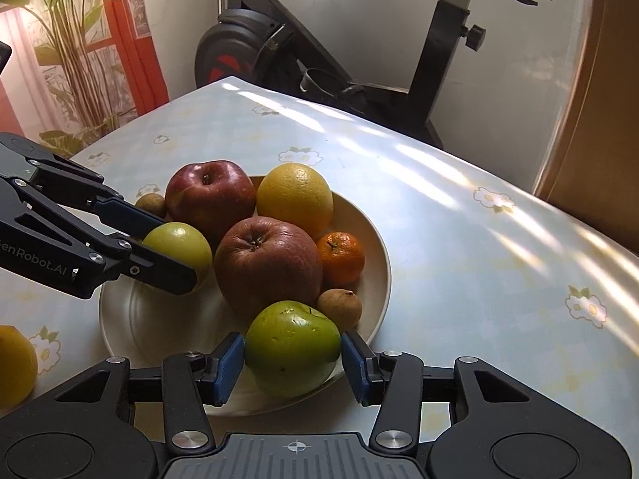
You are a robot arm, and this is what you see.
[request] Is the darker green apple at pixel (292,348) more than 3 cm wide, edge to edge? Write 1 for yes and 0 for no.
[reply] 1
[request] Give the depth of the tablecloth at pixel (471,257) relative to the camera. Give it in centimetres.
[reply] 24.6
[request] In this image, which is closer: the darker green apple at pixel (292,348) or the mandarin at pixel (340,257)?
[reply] darker green apple
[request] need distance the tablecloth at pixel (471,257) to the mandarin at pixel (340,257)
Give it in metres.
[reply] 0.113
